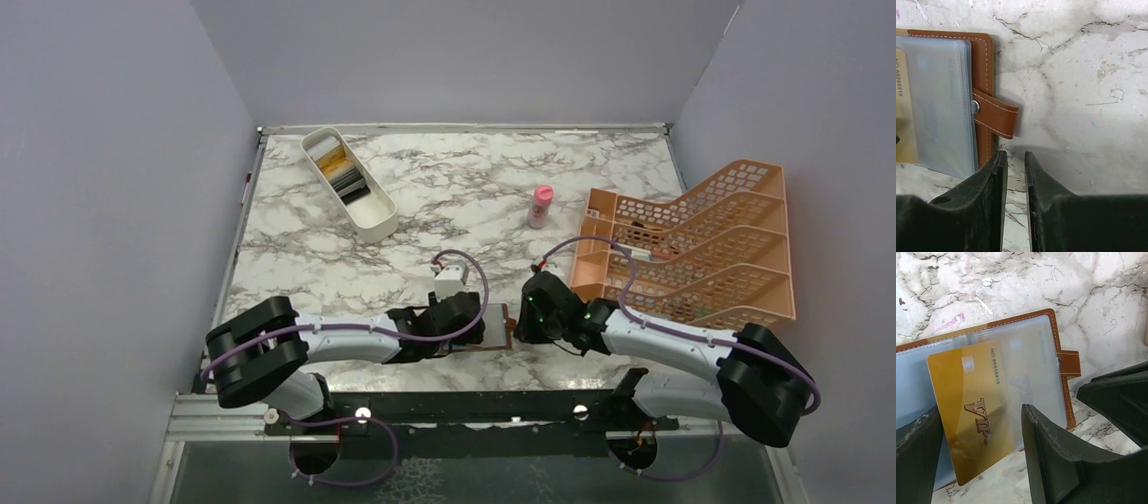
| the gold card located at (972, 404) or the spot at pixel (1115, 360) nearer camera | the gold card located at (972, 404) |
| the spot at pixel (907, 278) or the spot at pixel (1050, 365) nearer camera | the spot at pixel (907, 278) |
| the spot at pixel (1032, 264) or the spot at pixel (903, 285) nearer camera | the spot at pixel (903, 285) |
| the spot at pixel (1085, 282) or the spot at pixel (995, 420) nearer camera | the spot at pixel (995, 420) |
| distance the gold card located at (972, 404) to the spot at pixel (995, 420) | 0.9 inches |
